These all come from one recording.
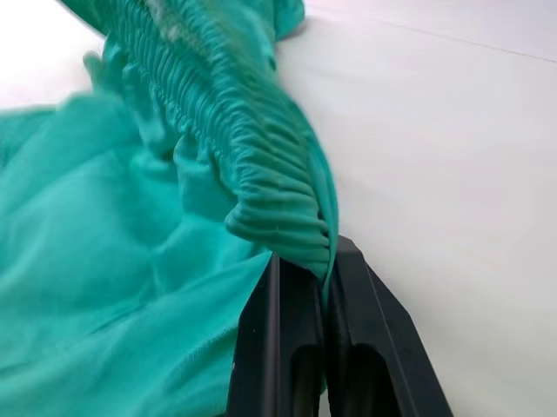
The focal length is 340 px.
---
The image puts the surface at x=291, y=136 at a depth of 7.2 cm.
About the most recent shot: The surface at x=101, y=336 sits 10.2 cm from the camera.
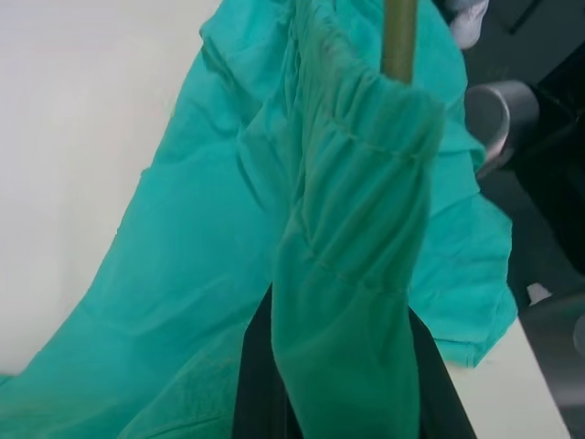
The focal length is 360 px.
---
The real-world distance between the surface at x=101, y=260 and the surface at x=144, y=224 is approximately 4.5 cm.
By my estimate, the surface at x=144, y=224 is 18.7 cm from the camera.
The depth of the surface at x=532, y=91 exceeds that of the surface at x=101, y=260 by 15.5 cm.
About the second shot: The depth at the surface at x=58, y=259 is 21.2 cm.
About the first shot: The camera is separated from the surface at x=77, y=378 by 9.7 cm.
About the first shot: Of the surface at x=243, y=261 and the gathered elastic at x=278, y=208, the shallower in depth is the gathered elastic at x=278, y=208.
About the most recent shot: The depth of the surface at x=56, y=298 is 20.3 cm.
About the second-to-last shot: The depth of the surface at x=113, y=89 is 18.2 cm.
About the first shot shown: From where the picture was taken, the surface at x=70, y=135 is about 16.8 cm away.
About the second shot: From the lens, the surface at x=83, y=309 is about 18.6 cm away.
